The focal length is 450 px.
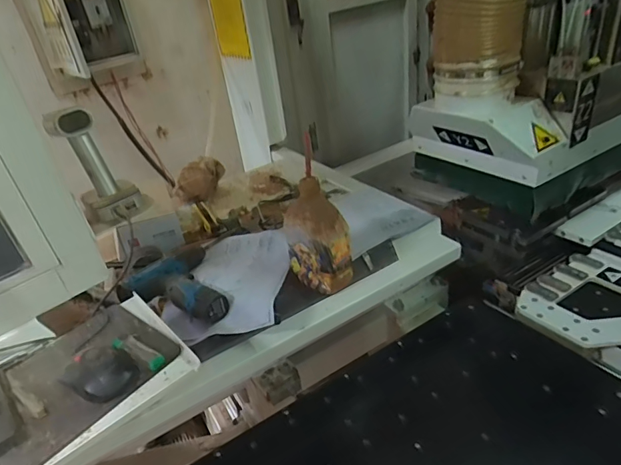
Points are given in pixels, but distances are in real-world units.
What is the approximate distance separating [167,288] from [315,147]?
116.1 cm

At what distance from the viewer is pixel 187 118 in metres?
2.59

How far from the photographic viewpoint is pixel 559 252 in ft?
3.24

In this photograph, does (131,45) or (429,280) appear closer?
(429,280)

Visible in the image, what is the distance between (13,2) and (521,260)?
2198mm

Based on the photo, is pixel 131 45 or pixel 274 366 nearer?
pixel 274 366

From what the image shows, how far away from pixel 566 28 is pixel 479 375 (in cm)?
66.7

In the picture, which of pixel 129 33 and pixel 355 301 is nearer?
pixel 355 301

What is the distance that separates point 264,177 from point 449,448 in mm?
792

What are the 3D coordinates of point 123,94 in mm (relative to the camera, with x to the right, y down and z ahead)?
(-945, -695, 2274)

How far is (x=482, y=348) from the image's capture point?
797 mm

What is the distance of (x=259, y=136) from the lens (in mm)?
1430

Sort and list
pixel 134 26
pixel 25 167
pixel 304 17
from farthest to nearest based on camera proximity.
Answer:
pixel 134 26 > pixel 304 17 > pixel 25 167

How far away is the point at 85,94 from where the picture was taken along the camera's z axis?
7.228ft

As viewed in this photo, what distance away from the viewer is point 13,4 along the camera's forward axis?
191.4 cm

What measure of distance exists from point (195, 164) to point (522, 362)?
0.83 meters

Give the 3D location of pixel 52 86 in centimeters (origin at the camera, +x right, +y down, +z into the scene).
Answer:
(-120.8, -68.1, 209.0)

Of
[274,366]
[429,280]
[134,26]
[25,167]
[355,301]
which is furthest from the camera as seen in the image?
[134,26]

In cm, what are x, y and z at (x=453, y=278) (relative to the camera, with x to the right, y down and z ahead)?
(38.3, 12.7, 123.5)

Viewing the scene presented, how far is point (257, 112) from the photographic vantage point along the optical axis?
1383mm

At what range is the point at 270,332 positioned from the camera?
69.3 cm

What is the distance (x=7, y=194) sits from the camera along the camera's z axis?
55.9cm

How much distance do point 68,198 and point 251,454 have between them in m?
0.46
